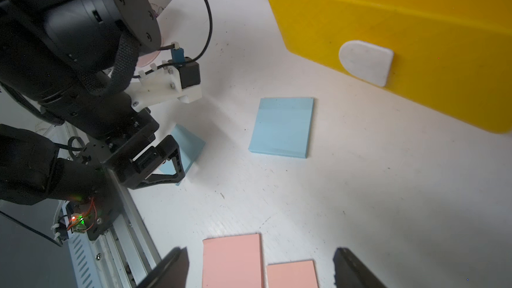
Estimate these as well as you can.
Along the gripper's own axes, the pink note located at (231, 278) is offset from the fingertips by 2.8cm to the left, 13.8cm down and 7.6cm forward.
